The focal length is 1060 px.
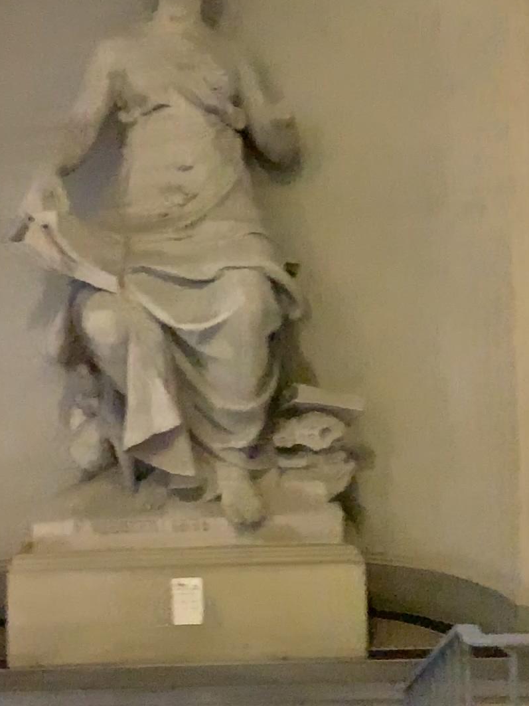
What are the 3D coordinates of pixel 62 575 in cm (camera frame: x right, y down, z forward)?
(-90, 99, 488)

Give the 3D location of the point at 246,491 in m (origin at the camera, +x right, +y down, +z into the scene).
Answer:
(-0.08, 0.64, 5.04)

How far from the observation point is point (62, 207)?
484cm

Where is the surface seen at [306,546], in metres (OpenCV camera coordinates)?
(0.19, 0.88, 4.94)

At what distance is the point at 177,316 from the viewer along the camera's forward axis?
186 inches

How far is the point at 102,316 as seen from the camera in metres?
4.79

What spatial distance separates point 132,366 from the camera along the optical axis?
4765 mm

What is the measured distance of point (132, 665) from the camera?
4.93m

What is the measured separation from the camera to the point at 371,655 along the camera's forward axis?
507cm

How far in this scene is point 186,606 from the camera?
16.2 feet

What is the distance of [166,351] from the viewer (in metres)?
4.78

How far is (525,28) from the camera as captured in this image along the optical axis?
4.81 metres
